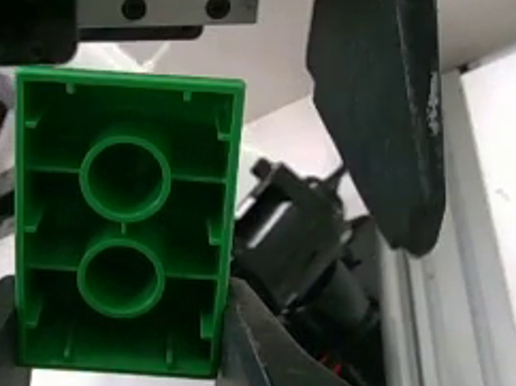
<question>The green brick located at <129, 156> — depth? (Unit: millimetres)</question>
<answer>~125 mm</answer>
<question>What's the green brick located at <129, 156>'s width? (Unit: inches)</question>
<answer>~1.2 in</answer>
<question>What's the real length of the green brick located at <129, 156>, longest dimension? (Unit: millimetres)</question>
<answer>~46 mm</answer>
